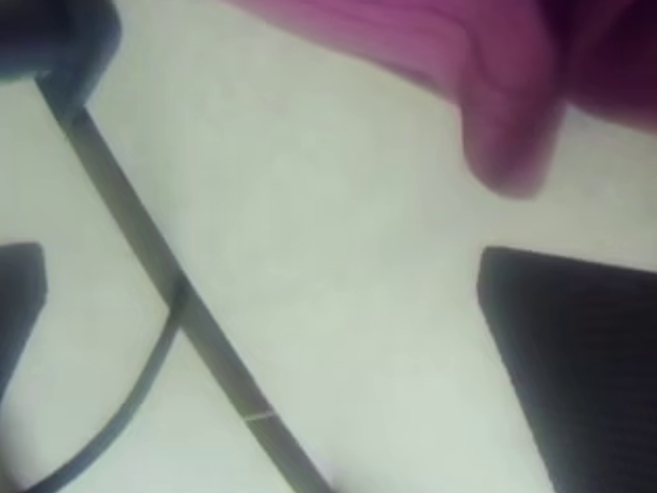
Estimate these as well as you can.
Could you work out the distance between the spot at pixel (x=206, y=406) and the spot at pixel (x=150, y=238) in metres?
About 0.062 m.

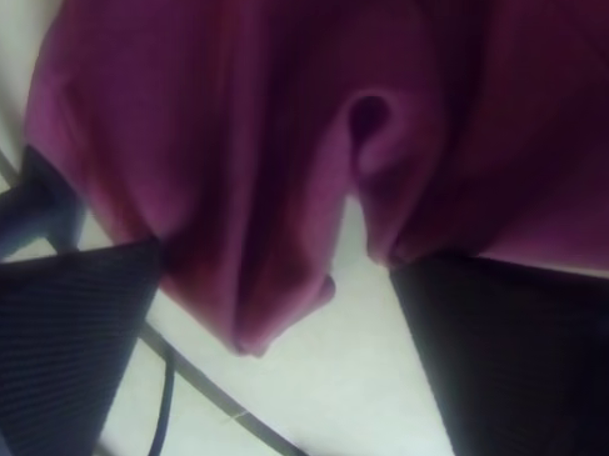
Could you work out the distance between the spot at pixel (x=368, y=146) and the spot at pixel (x=13, y=396) in metres?
About 0.084 m.

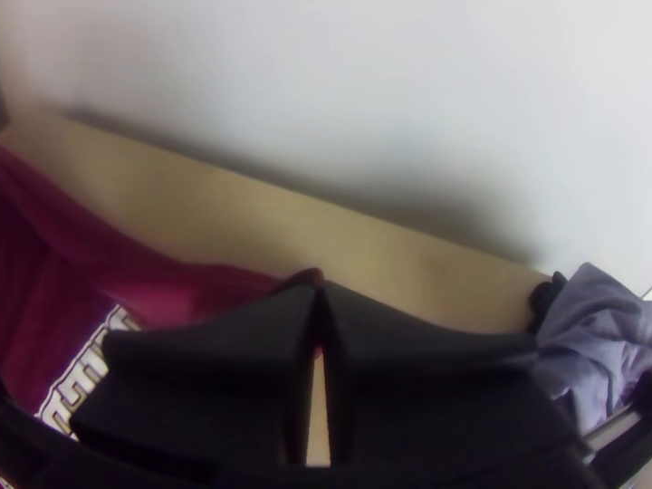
Could you work out the distance between the spot at pixel (x=512, y=69) and the spot at pixel (x=581, y=154) in metres?
About 0.163 m.

